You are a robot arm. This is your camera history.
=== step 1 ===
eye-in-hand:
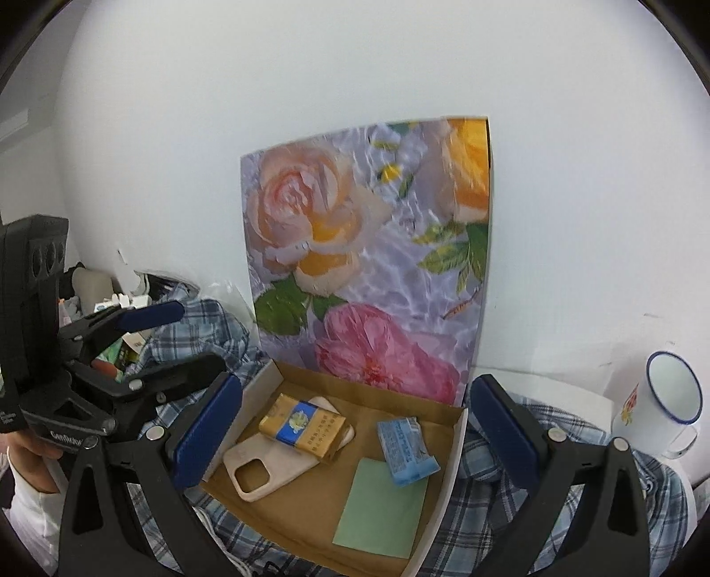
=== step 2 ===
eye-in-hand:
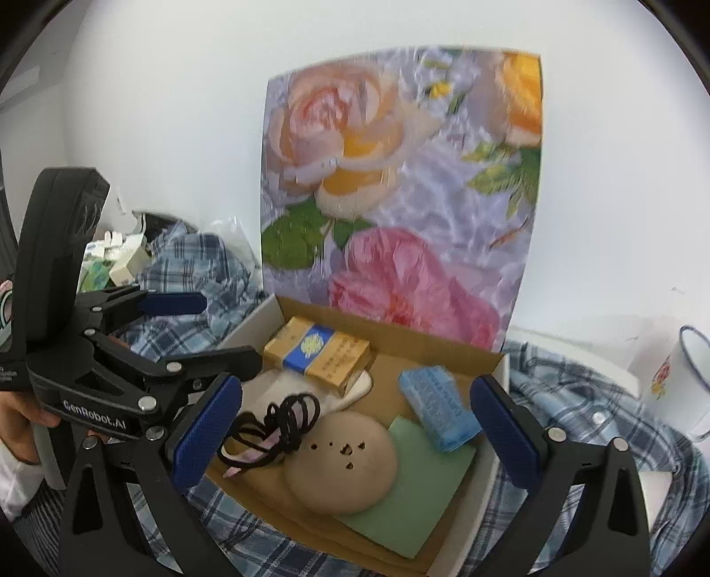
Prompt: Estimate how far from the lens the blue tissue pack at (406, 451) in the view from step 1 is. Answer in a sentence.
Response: The estimated depth of the blue tissue pack at (406, 451) in the view from step 1 from the camera is 20.5 cm.

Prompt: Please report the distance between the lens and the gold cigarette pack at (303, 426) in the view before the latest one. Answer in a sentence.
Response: Seen from the camera, the gold cigarette pack at (303, 426) in the view before the latest one lies at a depth of 25.0 cm.

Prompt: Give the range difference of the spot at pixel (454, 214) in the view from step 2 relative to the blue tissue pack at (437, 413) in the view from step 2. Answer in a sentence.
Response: The spot at pixel (454, 214) in the view from step 2 sits deeper in the scene than the blue tissue pack at (437, 413) in the view from step 2, by 3.5 cm.

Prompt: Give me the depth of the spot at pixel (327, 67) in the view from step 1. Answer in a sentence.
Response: From the lens, the spot at pixel (327, 67) in the view from step 1 is about 21.1 cm away.

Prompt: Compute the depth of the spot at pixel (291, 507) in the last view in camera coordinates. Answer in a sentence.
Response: The spot at pixel (291, 507) in the last view sits 14.4 cm from the camera.

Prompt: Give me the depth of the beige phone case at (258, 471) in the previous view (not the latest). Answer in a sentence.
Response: The beige phone case at (258, 471) in the previous view (not the latest) is at a depth of 22.9 cm.

